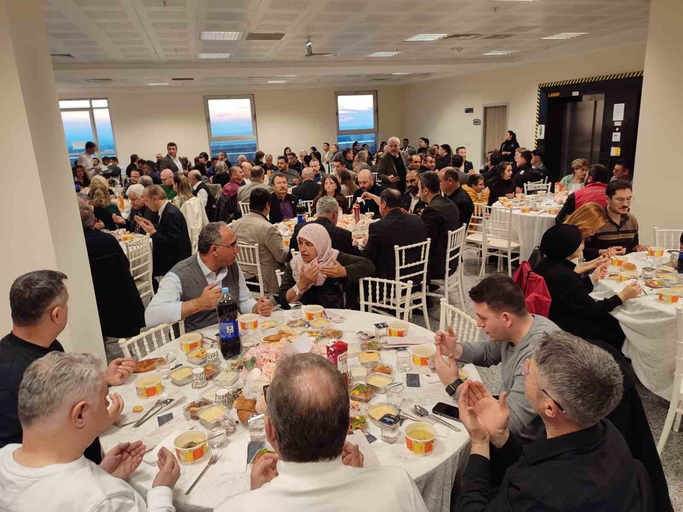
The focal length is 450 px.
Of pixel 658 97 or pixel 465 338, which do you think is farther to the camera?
pixel 658 97

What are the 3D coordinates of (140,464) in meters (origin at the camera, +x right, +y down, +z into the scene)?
(-0.73, 0.76, 1.64)

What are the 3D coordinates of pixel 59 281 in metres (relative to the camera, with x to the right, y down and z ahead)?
(-1.28, 0.12, 2.05)

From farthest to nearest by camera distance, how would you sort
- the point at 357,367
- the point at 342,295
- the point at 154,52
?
1. the point at 154,52
2. the point at 342,295
3. the point at 357,367

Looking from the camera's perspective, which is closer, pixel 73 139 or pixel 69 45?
pixel 69 45

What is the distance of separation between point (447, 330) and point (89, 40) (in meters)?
7.66

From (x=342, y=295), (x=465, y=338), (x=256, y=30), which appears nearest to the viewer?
(x=465, y=338)

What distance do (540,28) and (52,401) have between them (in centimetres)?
887

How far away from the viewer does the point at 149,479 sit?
156 cm

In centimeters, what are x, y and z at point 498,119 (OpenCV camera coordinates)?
(463, -402, 1326)

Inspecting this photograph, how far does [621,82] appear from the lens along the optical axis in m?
9.38

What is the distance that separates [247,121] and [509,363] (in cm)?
1537

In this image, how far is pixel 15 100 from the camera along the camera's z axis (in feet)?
9.06

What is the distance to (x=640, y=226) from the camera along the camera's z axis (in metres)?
5.96

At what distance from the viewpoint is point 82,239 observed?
3447 millimetres

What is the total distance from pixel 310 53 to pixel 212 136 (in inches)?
344

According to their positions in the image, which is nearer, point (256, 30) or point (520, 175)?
point (256, 30)

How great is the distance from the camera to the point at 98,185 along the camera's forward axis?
19.5 ft

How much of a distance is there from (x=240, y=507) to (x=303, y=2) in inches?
232

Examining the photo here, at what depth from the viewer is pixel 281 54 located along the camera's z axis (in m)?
9.40

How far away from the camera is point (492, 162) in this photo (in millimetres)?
10008

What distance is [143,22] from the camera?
6.22m

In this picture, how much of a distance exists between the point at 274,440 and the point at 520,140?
497 inches
